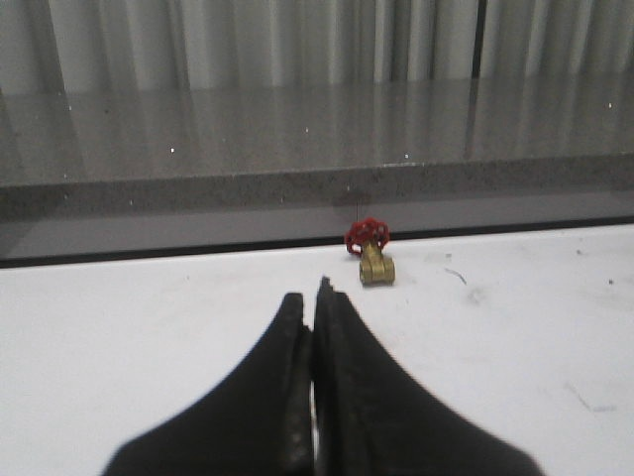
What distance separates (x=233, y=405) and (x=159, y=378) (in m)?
0.35

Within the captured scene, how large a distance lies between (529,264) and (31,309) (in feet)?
1.69

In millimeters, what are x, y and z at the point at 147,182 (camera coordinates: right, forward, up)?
(-189, 539, 36)

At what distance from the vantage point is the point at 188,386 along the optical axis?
375 millimetres

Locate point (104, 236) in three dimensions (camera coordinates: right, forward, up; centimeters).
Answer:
(-24.5, 56.2, -2.4)

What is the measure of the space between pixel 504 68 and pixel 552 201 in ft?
2.33

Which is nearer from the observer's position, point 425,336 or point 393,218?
point 425,336

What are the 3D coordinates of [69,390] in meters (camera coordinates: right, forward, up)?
(-0.189, 0.374, -0.133)

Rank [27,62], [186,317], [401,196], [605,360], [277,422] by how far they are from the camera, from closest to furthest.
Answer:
[277,422] < [605,360] < [186,317] < [401,196] < [27,62]

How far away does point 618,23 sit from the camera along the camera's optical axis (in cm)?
119.1

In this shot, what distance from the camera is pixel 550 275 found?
51.2 centimetres

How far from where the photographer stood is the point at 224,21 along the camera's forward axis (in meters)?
1.10

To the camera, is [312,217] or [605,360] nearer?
[605,360]

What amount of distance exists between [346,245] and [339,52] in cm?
70.4

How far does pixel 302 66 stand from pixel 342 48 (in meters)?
0.10

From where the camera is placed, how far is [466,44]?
114.4cm

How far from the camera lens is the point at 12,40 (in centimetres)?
104.7

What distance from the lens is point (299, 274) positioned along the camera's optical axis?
53.1cm

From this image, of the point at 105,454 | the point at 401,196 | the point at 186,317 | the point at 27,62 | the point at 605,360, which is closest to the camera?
the point at 105,454

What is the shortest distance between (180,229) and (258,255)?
0.10 meters

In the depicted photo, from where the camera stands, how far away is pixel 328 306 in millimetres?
113

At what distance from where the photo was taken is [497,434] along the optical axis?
1.067 ft

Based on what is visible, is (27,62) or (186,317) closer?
(186,317)
